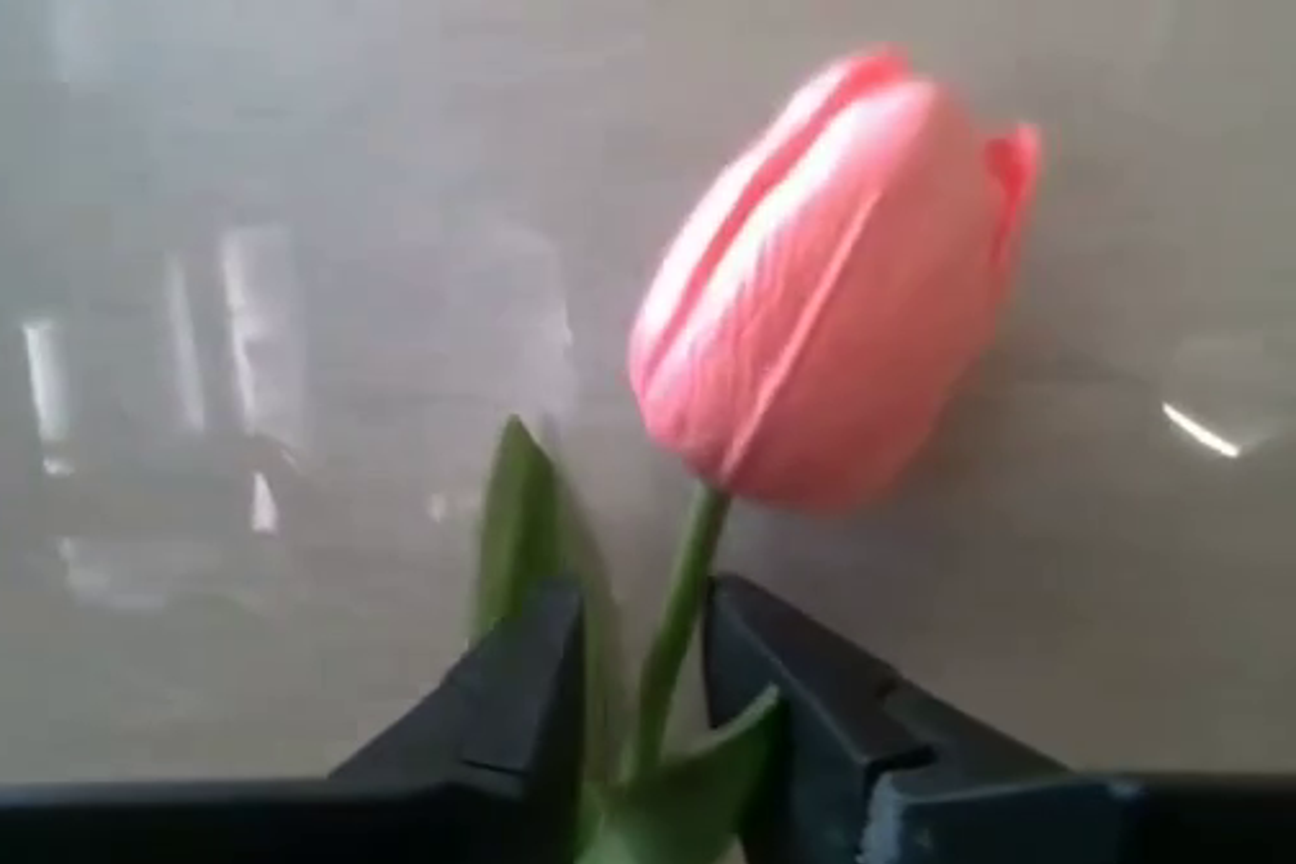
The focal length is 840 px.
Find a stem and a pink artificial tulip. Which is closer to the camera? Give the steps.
Stem: at (693, 569), depth ≈ 10.0 cm
Pink artificial tulip: at (816, 320), depth ≈ 7.3 cm
Compare the depths: 7.3 < 10.0
Closer: pink artificial tulip
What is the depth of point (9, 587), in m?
0.185
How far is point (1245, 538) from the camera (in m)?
0.085
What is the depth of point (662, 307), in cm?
8.2
